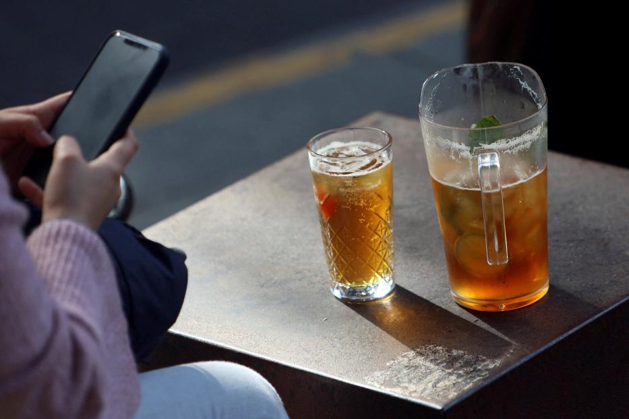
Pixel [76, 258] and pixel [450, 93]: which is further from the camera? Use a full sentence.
Of the two, pixel [76, 258] and pixel [450, 93], the farther is pixel [450, 93].
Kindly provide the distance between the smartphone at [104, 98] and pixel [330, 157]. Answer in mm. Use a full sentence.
Going straight from the smartphone at [104, 98] to pixel [330, 157] covers 187 millimetres.
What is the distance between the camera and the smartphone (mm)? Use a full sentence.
From the viewpoint of this photo, the smartphone is 1023 millimetres away.
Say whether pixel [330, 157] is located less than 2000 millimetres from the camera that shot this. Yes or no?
yes
